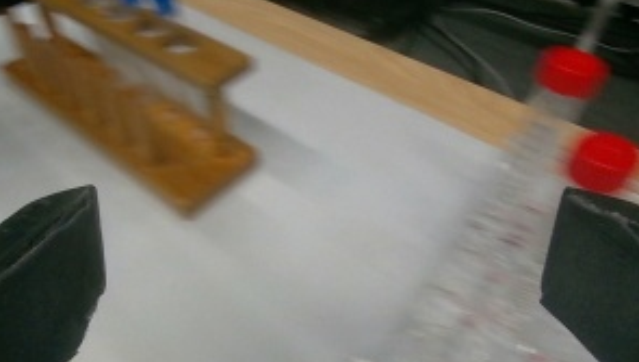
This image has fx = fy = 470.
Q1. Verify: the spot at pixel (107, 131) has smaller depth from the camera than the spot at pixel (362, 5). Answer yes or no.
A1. yes

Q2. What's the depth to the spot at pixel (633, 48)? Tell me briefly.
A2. Maybe 1656 millimetres.

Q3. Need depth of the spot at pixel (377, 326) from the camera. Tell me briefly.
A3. It's roughly 249 millimetres from the lens.

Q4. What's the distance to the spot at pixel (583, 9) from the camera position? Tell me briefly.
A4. That's 1900 millimetres.

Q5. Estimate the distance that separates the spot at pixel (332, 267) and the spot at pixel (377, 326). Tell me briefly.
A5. Straight line: 42 millimetres.

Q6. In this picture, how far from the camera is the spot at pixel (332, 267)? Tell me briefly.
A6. The camera is 273 millimetres from the spot at pixel (332, 267).

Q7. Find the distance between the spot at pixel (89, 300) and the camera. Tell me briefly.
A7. I'd estimate 79 millimetres.

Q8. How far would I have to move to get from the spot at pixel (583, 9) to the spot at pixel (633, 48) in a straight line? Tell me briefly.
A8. It's about 329 millimetres.

